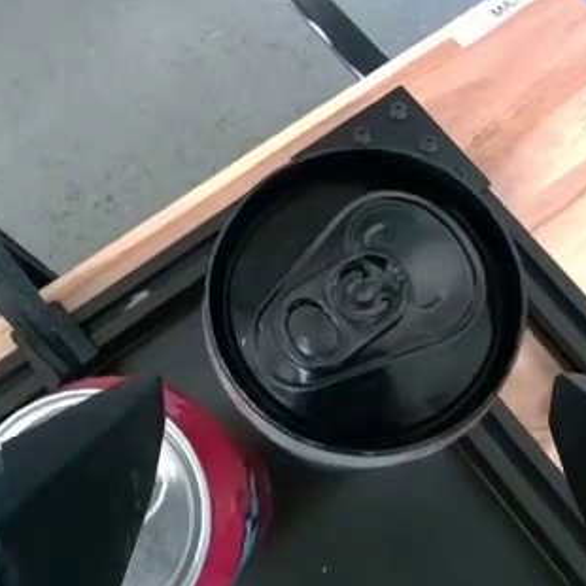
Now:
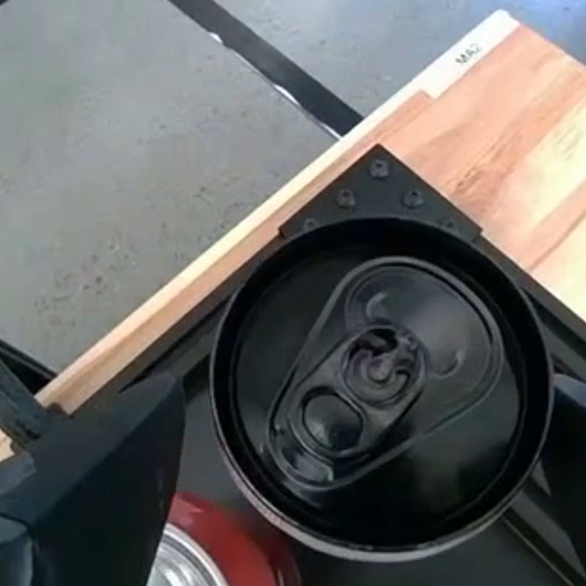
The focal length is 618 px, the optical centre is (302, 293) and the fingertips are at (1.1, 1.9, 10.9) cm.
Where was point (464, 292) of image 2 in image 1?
[459, 235]
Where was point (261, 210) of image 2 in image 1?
[275, 141]
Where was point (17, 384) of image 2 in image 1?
[23, 276]
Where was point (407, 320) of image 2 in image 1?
[400, 254]
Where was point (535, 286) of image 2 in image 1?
[531, 242]
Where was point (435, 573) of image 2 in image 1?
[396, 492]
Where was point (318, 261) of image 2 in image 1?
[324, 185]
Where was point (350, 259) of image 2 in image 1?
[356, 188]
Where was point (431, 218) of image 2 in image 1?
[443, 163]
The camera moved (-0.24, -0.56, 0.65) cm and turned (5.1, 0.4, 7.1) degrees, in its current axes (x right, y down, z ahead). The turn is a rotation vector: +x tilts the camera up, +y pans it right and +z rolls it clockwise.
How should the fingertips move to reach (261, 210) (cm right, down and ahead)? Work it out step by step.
Match in image 1: (275, 141)
Lens distortion: small
Corrected for the turn = (275, 141) rotated by (-5.1, -0.4, -7.1) degrees = (256, 203)
Disparity in y = 203 - 210 = -7 px, too small to triangulate
Depth ~ 27.6 cm
Right of the camera = (x - centre x) * depth / focal length = (261 - 302) * 27.6 / 618 = -1.8 cm
Down from the camera = (y - centre y) * depth / focal length = (210 - 293) * 27.6 / 618 = -3.7 cm
Offset = (right, down, depth) - fingertips = (-1.8, -3.7, 27.6) - (1.1, 1.9, 10.9) = (-2.9, -5.6, 16.7) cm
Between the fingers? no
